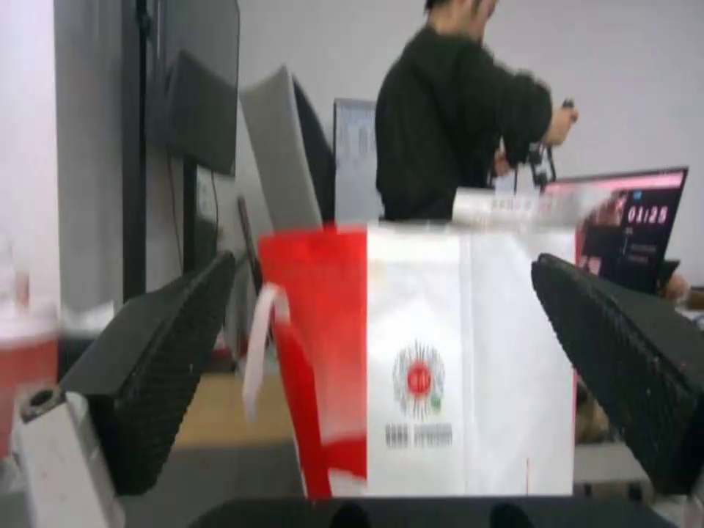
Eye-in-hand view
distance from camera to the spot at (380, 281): 29 cm
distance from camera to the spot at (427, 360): 29 cm
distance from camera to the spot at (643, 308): 9 cm
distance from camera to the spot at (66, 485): 6 cm
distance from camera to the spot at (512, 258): 30 cm
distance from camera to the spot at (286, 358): 34 cm
